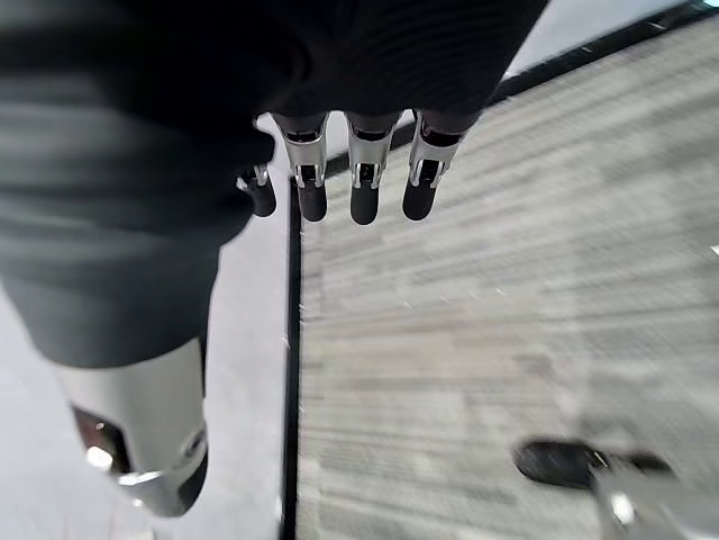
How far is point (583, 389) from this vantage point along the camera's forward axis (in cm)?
53.3

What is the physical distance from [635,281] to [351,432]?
0.56 meters

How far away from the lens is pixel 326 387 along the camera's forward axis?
79.7 centimetres

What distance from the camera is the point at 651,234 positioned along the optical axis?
52.7 centimetres

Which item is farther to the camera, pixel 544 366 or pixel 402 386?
pixel 402 386

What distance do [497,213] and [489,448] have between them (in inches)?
16.34

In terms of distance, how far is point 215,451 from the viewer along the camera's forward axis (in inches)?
25.64

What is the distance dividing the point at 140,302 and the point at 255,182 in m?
0.09

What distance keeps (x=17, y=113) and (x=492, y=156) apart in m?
0.77

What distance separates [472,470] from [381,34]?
67.0cm

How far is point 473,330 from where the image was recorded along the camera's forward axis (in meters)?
0.64

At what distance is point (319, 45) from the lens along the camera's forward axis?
6.7 cm

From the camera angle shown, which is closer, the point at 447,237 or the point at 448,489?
the point at 448,489

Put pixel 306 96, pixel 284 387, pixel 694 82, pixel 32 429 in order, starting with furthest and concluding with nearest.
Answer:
pixel 284 387
pixel 694 82
pixel 32 429
pixel 306 96

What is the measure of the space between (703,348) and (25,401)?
88.7 cm

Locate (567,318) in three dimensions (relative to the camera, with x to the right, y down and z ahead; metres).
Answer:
(0.359, 0.052, 0.564)

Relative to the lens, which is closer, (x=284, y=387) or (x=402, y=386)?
(x=402, y=386)

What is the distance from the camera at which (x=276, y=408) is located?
2.575 feet

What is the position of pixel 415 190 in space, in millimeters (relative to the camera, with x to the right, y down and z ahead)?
(37, -49, 182)

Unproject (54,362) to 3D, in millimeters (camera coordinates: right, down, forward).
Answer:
(-52, 14, 64)

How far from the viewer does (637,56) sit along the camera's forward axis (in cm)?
58.4

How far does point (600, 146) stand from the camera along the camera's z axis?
1.934 ft

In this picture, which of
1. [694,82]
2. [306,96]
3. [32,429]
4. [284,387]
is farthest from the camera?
[284,387]
